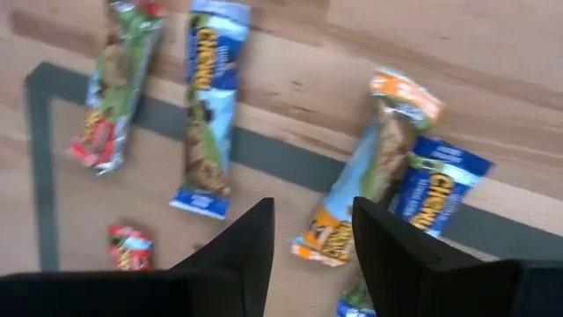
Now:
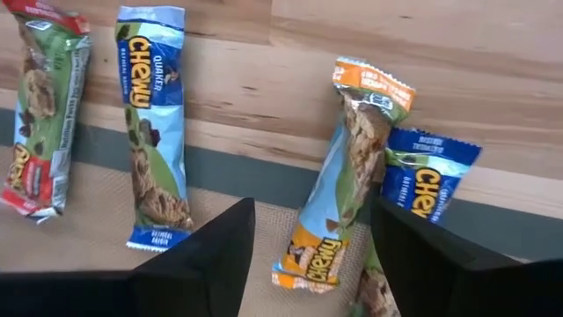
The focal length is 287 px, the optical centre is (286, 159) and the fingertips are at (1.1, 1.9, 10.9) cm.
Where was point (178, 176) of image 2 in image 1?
[224, 151]
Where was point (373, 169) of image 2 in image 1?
[395, 169]
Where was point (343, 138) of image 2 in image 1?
[373, 139]
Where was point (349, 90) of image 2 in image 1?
[385, 98]
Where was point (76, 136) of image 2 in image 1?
[139, 105]
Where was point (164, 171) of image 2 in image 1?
[213, 145]
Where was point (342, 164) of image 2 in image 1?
[368, 161]
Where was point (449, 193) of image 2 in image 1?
[458, 198]
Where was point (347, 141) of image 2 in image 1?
[376, 142]
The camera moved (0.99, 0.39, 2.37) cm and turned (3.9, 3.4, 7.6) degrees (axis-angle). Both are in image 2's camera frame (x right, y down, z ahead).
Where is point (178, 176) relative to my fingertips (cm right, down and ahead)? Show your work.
Match in image 1: (224, 151)
Lens distortion: small
Without the rotation = (224, 151) rotated by (-3.9, -3.4, -7.6) degrees = (207, 180)
Parallax in x = 207 - 178 = 29 px
Pixels from centre = 207 - 286 = -79 px
Depth = (focal length · move right - pixels from centre · move ahead) / parallax = (287 · 0.99 - (-79) · 2.37) / 29 = (284.13 - (-187.23)) / 29 = 471.36 / 29 = 16.3 cm
Right of the camera = (x - centre x) · depth / focal length = (178 - 286) · 16.3 / 287 = -6.1 cm
Down from the camera = (y - centre y) · depth / focal length = (176 - 159) · 16.3 / 287 = 1.0 cm
From the fingertips = (right, down, depth) - fingertips = (-6.1, 1.0, 16.3) - (1.1, 1.9, 10.9) = (-7.2, -0.9, 5.4) cm
Between the fingers? no
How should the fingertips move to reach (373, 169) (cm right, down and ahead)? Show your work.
Match in image 1: (395, 169)
Lens distortion: small
Without the rotation = (395, 169) rotated by (-3.9, -3.4, -7.6) degrees = (378, 175)
Parallax in y = 175 - 169 = 6 px, too small to triangulate
Depth ≈ 13.0 cm
Right of the camera = (x - centre x) · depth / focal length = (373 - 286) · 13.0 / 287 = 3.9 cm
Down from the camera = (y - centre y) · depth / focal length = (169 - 159) · 13.0 / 287 = 0.5 cm
From the fingertips = (right, down, depth) - fingertips = (3.9, 0.5, 13.0) - (1.1, 1.9, 10.9) = (2.8, -1.4, 2.1) cm
Between the fingers? no
